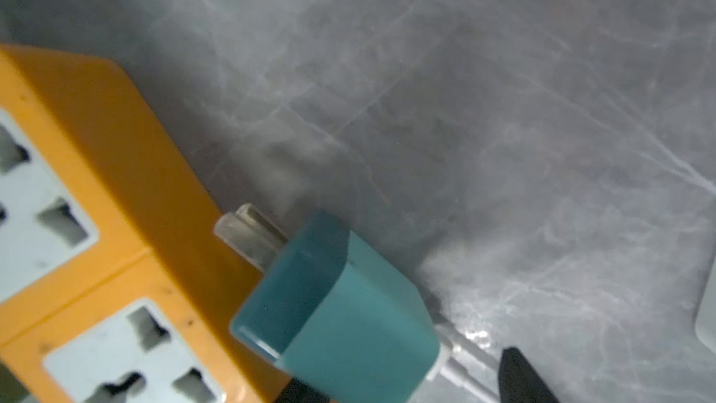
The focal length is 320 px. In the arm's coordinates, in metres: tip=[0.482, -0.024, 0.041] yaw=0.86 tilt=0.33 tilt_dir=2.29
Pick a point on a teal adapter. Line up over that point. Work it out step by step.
Teal adapter: pixel (344, 322)
Where the gripper would land: (404, 321)
Error right in the image ≈ -0.016 m
Error up in the image ≈ 0.022 m
Image right, in the arm's axes = (cos(yaw), sin(yaw)) = (cos(0.86), sin(0.86)) = (0.652, 0.758)
Image up, in the arm's axes = (-sin(yaw), cos(yaw)) = (-0.758, 0.652)
Move = error right · image right + error up · image up = -0.016 · (0.652, 0.758) + 0.022 · (-0.758, 0.652) = (-0.027, 0.002) m
Target = tip + move = (0.482, -0.024) + (-0.027, 0.002) = (0.455, -0.022) m
Distance to move = √((-0.027)² + 0.002²) = 0.027 m
Lined up before the move (within 0.02 m)? 0.027 ≥ 0.02, so no
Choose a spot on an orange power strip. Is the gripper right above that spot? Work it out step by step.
Orange power strip: pixel (57, 228)
Where the gripper would land: (404, 321)
Error right in the image ≈ -0.085 m
Error up in the image ≈ 0.043 m
Image right, in the arm's axes = (cos(yaw), sin(yaw)) = (cos(0.86), sin(0.86)) = (0.652, 0.758)
Image up, in the arm's axes = (-sin(yaw), cos(yaw)) = (-0.758, 0.652)
Move = error right · image right + error up · image up = -0.085 · (0.652, 0.758) + 0.043 · (-0.758, 0.652) = (-0.088, -0.036) m
Target = tip + move = (0.482, -0.024) + (-0.088, -0.036) = (0.394, -0.060) m
Distance to move = √((-0.088)² + (-0.036)²) = 0.095 m
Lined up (within 0.02 m)? 0.095 ≥ 0.02, so no
